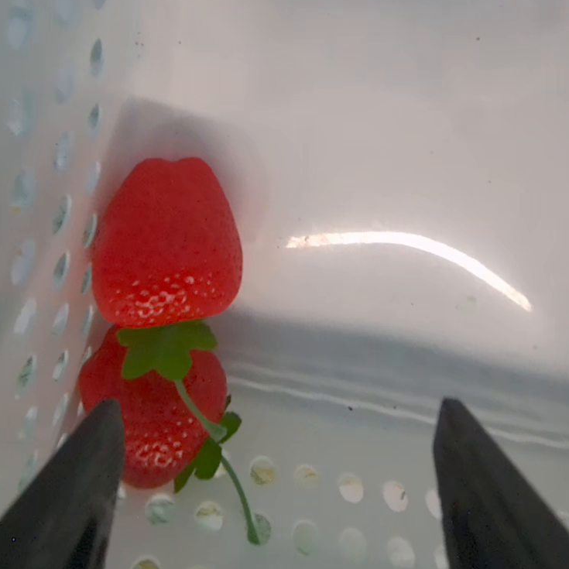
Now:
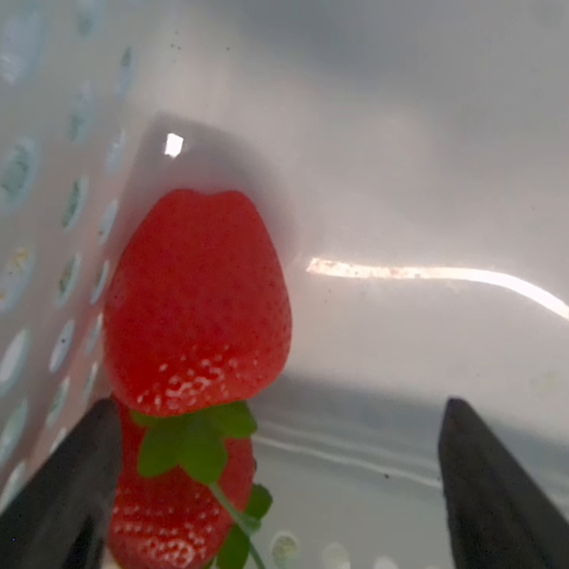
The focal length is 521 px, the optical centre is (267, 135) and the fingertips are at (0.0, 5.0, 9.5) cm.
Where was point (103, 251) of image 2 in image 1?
[90, 206]
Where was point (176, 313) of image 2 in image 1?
[145, 245]
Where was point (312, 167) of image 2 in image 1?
[255, 136]
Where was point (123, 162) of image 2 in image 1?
[103, 137]
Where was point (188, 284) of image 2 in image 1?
[154, 223]
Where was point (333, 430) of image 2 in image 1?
[299, 367]
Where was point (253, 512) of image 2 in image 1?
[223, 423]
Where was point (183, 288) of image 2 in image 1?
[149, 226]
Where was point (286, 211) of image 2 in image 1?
[239, 175]
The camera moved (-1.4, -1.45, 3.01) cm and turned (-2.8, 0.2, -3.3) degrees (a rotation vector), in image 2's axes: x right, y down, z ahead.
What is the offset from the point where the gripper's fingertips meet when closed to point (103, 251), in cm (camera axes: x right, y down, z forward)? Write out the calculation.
Same point in image 1: (90, 206)
Lens distortion: small
Without the rotation = (90, 206) rotated by (2.8, -0.2, 3.3) degrees = (86, 170)
Disparity in y = 170 - 251 = -81 px
Pixels from centre = 170 - 135 = 35 px
Depth = (focal length * move down - pixels from centre * move ahead) / disparity = (521 * (-1.45) - 35 * 3.01) / (-81) = (-755.45 - 105.35) / (-81) = -860.8 / (-81) = 10.6 cm
Right of the camera ≈ -3.4 cm
Down from the camera ≈ 2.2 cm
Offset = (right, down, depth) - fingertips = (-3.4, 2.2, 10.6) - (0.0, 5.0, 9.5) = (-3.4, -2.8, 1.1) cm
Is that point where the fingertips would close? no
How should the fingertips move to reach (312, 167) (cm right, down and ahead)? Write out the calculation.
Same point in image 1: (255, 136)
Lens distortion: small
Without the rotation = (255, 136) rotated by (2.8, -0.2, 3.3) degrees = (254, 110)
Disparity in x = 254 - 312 = -58 px
Pixels from centre = 254 - 267 = -13 px
Depth = (focal length * move right - pixels from centre * move ahead) / disparity = (521 * (-1.4) - (-13) * 3.01) / (-58) = (-729.4 - (-39.13)) / (-58) = -690.27 / (-58) = 11.9 cm
Right of the camera = (x - centre x) * depth / focal length = (312 - 267) * 11.9 / 521 = 1.0 cm
Down from the camera = (y - centre y) * depth / focal length = (167 - 135) * 11.9 / 521 = 0.7 cm
Offset = (right, down, depth) - fingertips = (1.0, 0.7, 11.9) - (0.0, 5.0, 9.5) = (1.0, -4.3, 2.4) cm
Is that point where the fingertips would close? no
